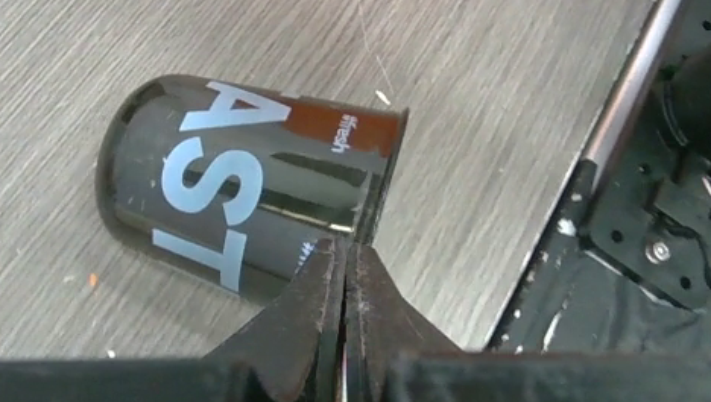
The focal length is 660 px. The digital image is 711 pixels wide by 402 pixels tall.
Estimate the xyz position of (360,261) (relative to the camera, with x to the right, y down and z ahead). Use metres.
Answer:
(0.001, 0.012, 0.132)

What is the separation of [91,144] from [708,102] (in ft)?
0.891

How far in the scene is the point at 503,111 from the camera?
318mm

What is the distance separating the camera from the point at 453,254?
0.961ft

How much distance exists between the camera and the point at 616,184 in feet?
1.022

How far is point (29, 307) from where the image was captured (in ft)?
0.804

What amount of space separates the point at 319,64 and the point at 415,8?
0.060 meters

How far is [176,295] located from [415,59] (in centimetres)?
15.4

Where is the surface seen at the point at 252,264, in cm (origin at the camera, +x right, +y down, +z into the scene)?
(-3.1, 1.9, 19.6)

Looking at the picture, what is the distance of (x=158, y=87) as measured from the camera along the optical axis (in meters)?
0.219

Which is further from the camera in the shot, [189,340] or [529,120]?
[529,120]

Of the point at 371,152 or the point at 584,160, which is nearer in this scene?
the point at 371,152

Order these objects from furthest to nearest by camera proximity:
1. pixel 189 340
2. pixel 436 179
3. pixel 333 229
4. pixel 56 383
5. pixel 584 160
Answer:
pixel 584 160, pixel 436 179, pixel 189 340, pixel 333 229, pixel 56 383

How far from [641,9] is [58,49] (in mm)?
298

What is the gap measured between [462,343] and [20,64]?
218 mm

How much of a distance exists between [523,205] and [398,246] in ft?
0.215

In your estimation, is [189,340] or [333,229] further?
[189,340]

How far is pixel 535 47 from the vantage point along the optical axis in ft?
1.093

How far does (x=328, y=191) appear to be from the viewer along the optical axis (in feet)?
0.617

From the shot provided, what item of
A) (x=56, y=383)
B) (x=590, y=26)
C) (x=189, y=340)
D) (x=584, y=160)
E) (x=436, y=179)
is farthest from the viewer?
(x=590, y=26)

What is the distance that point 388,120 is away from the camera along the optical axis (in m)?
0.202

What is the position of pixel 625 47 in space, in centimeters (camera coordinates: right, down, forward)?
(14.4, -8.2, 34.8)

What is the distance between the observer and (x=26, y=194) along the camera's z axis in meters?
0.255
